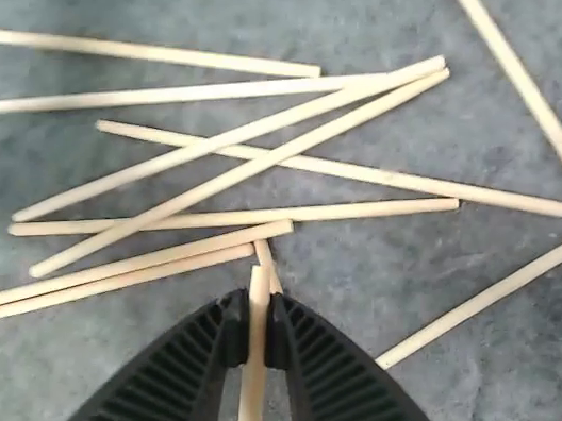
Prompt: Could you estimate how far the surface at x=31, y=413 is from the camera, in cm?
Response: 23.1 cm.

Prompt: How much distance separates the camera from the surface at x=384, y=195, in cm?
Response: 20.2 cm.

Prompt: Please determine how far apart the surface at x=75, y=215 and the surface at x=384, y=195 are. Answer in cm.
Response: 14.6 cm.

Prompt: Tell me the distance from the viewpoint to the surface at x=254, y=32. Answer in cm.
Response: 21.9 cm.

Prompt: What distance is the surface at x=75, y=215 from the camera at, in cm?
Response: 23.4 cm.

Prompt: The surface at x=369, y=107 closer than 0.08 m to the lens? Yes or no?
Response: No.

